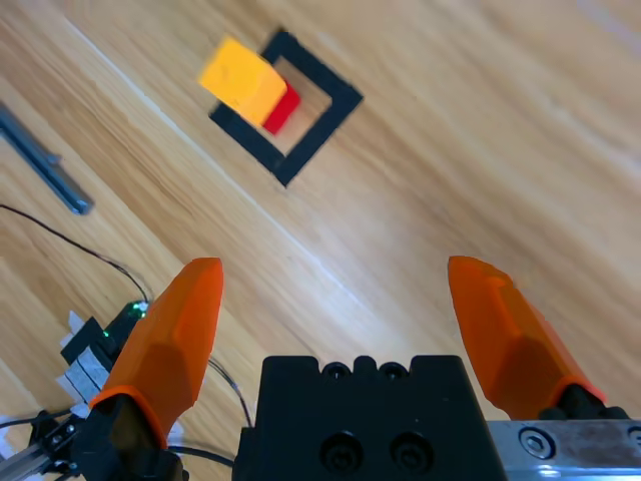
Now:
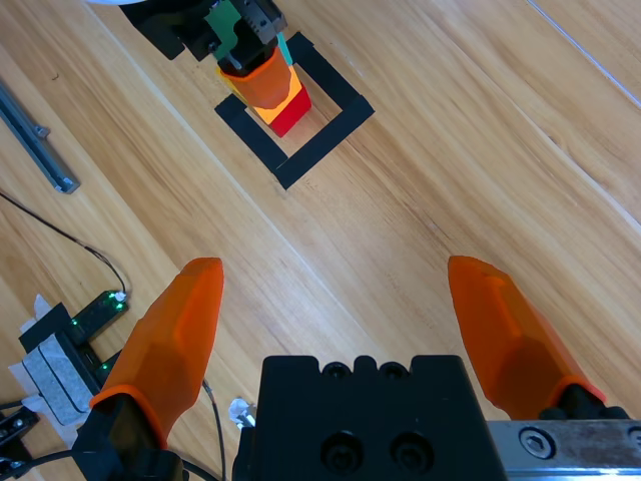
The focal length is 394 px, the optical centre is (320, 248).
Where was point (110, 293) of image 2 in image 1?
[134, 304]
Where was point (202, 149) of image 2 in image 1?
[202, 157]
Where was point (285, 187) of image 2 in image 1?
[285, 185]
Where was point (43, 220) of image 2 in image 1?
[66, 242]
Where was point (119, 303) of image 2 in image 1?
[143, 312]
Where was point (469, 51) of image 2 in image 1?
[457, 21]
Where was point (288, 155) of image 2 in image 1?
[284, 153]
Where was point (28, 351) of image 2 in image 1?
[70, 363]
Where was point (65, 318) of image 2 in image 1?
[98, 330]
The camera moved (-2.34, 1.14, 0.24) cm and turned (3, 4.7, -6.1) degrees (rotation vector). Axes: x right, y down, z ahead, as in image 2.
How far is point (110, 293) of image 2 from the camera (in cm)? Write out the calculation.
In image 1: (134, 304)
Lens distortion: small
Without the rotation = (134, 304) rotated by (-3, -4.7, 6.1) degrees = (85, 305)
Disparity in x = 85 - 110 = -25 px
Pixels from centre = 85 - 320 = -235 px
Depth = (focal length · move right - pixels from centre · move ahead) / disparity = (394 · (-2.34) - (-235) · 0.24) / (-25) = (-921.96 - (-56.4)) / (-25) = -865.56 / (-25) = 34.6 cm
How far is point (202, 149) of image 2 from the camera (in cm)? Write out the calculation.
In image 1: (202, 157)
Lens distortion: small
Without the rotation = (202, 157) rotated by (-3, -4.7, 6.1) degrees = (177, 162)
Disparity in x = 177 - 202 = -25 px
Pixels from centre = 177 - 320 = -143 px
Depth = (focal length · move right - pixels from centre · move ahead) / disparity = (394 · (-2.34) - (-143) · 0.24) / (-25) = (-921.96 - (-34.32)) / (-25) = -887.64 / (-25) = 35.5 cm
